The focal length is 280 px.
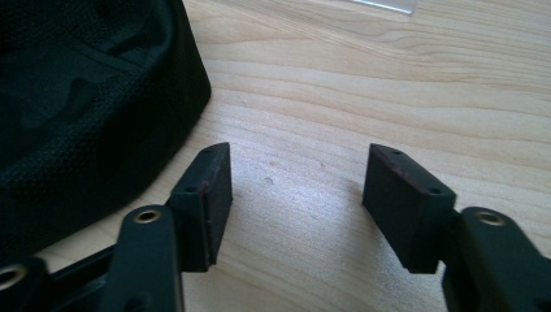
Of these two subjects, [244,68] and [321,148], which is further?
[244,68]

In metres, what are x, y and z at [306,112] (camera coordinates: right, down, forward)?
(0.016, -0.022, 0.145)

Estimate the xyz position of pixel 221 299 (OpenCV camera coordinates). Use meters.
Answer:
(-0.020, 0.053, 0.104)

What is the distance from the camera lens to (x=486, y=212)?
0.217ft

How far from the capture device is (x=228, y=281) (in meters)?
0.107

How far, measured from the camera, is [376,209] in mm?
92

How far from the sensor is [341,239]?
0.114 m

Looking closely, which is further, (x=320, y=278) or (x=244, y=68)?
(x=244, y=68)

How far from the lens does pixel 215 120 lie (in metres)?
0.143

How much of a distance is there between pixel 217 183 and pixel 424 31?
16.6 cm

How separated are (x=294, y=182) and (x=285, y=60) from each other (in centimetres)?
7.6

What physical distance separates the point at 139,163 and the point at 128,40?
0.050 m

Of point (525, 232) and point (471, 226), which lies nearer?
point (471, 226)

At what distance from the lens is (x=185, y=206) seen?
0.226 feet

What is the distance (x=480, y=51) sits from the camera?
0.543ft

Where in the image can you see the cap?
(85,98)

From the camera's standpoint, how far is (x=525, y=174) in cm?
12.8
